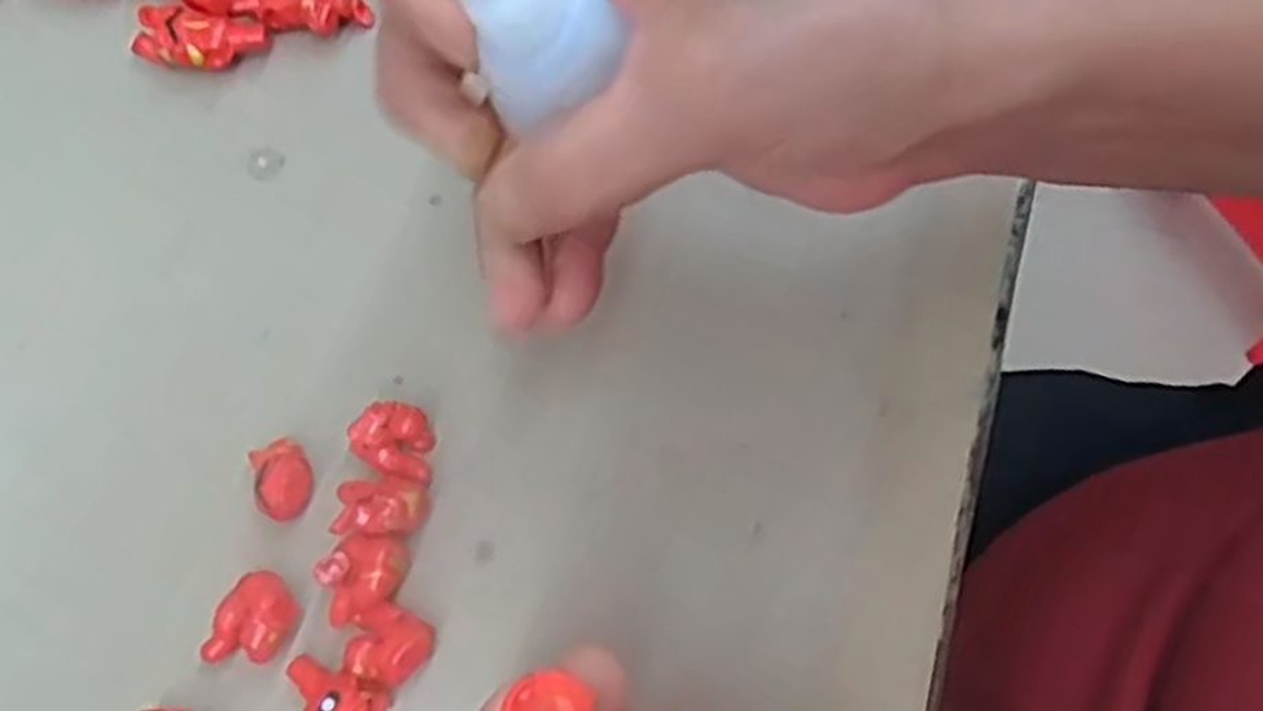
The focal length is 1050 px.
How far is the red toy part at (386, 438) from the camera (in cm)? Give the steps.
Edges: (348, 442), (435, 442)
True span ≈ 2.2 cm
Apparent span = 435 - 348 = 87 px
Distance from the camera = focal length · true span / apparent span = 1050 · 2.2 / 87 = 26.6 cm
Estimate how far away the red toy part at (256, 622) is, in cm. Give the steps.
Edges: (213, 617), (300, 616)
True span ≈ 2.1 cm
Apparent span = √((300 - 213)² + (617 - 616)²) = 87 px
Distance from the camera = focal length · true span / apparent span = 1050 · 2.1 / 87 = 25.3 cm
